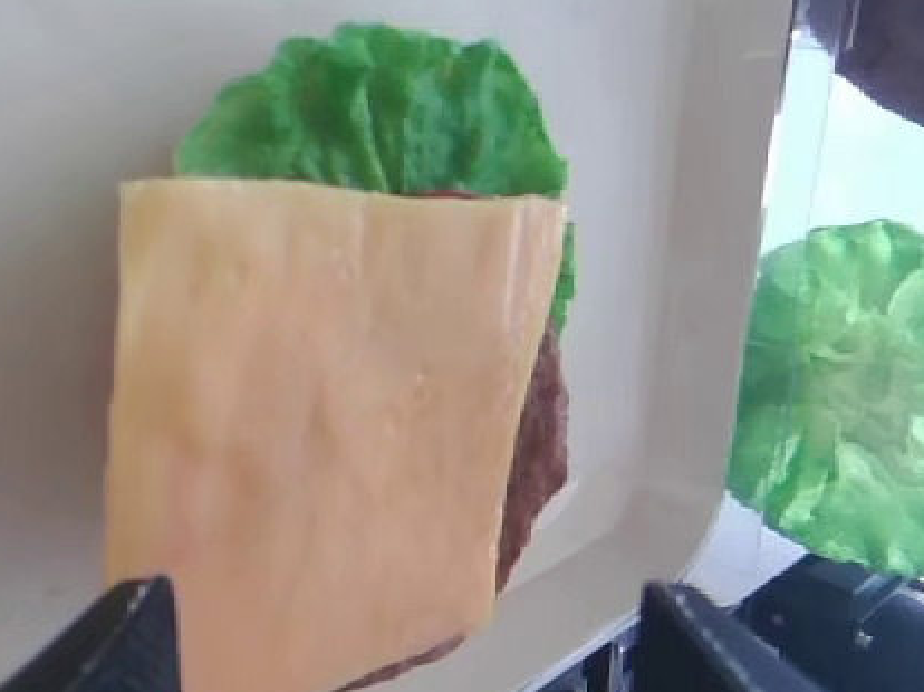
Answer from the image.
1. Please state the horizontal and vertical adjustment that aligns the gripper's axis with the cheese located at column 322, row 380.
0.012 m left and 0.009 m up, then it's aligned.
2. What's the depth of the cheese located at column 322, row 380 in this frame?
It's 0.164 m away.
